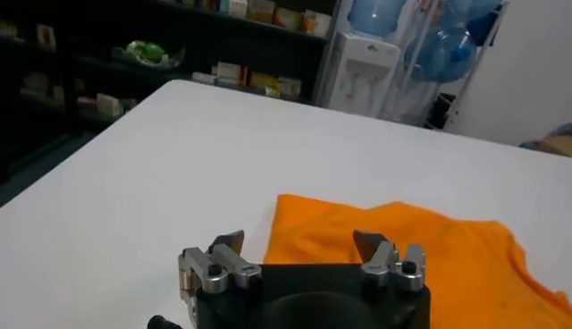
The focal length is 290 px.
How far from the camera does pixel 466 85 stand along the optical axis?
1.59m

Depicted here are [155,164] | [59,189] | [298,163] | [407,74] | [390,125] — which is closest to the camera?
[59,189]

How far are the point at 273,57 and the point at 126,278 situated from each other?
1.80 m

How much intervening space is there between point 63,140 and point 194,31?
1.03m

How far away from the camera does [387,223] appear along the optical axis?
12.84 inches

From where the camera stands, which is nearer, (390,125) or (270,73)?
(390,125)

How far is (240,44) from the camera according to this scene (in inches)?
71.02

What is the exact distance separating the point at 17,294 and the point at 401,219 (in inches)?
13.37

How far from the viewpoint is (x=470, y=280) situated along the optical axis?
0.28m

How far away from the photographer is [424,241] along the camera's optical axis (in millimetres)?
315

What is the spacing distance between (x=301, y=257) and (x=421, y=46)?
160.6 centimetres

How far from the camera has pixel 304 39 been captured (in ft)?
5.86

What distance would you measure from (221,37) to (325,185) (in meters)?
1.69

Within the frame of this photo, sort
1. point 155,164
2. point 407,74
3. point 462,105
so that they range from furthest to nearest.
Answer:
1. point 462,105
2. point 407,74
3. point 155,164

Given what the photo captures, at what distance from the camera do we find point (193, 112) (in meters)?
0.49

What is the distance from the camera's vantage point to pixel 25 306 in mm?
184

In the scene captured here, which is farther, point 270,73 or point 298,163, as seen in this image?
point 270,73

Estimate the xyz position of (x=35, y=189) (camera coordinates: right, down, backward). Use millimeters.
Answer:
(-234, 20, -269)

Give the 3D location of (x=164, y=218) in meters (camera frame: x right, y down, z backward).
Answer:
(-0.116, 0.048, -0.273)

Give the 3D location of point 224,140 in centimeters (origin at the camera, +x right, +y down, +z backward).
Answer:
(-9.3, -3.8, -42.9)

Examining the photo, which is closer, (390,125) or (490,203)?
(490,203)

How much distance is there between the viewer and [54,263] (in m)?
0.21

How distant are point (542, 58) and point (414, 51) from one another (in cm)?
99.0
